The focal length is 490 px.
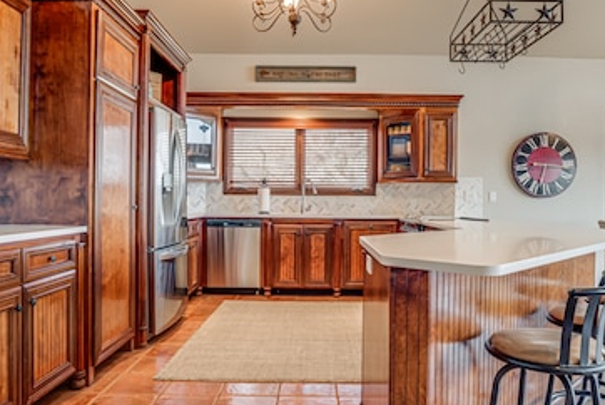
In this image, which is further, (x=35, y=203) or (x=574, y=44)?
(x=574, y=44)

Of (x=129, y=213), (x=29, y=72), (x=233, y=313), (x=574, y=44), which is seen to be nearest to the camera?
(x=29, y=72)

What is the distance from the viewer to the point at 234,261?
538cm

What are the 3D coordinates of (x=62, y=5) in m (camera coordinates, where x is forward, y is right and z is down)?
(2.78, -1.34, -1.10)

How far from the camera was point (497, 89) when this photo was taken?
224 inches

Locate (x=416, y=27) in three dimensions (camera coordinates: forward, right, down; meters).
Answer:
(5.29, 1.26, -1.92)

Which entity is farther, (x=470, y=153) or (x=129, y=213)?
(x=470, y=153)

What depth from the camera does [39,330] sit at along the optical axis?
94.1 inches

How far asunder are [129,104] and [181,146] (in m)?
0.92

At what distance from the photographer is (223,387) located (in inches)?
114

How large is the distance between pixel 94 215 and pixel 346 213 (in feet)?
11.4

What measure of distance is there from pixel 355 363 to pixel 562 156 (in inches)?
157

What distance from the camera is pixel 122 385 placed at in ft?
9.54

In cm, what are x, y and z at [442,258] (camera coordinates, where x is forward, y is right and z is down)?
(154, 45, 18)

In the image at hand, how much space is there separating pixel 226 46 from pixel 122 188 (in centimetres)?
302

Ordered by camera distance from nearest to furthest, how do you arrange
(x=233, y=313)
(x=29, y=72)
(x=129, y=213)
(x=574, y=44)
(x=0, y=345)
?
(x=0, y=345) → (x=29, y=72) → (x=129, y=213) → (x=233, y=313) → (x=574, y=44)

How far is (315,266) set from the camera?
5.36 metres

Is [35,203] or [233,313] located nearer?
[35,203]

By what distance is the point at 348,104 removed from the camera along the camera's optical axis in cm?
549

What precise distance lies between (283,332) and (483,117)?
139 inches

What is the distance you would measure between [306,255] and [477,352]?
360cm

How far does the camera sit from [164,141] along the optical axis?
3724 mm

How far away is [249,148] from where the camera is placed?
5.88m
